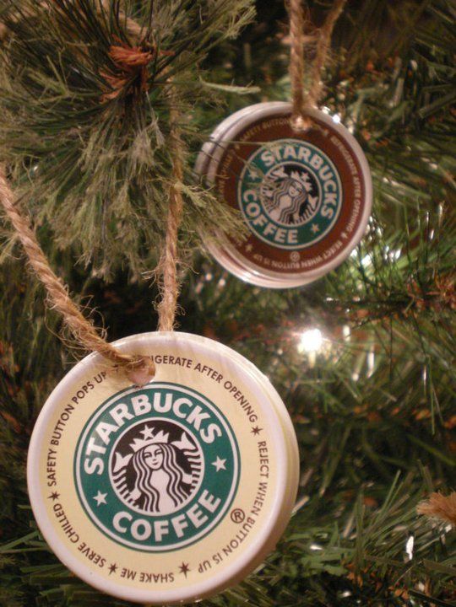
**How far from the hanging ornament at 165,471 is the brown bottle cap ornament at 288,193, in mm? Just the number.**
65

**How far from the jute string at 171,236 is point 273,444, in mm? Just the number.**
41

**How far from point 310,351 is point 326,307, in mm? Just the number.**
15

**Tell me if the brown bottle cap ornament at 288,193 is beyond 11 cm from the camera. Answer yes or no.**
Yes

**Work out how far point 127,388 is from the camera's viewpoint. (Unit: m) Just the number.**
0.184

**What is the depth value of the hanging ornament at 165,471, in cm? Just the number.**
17.9

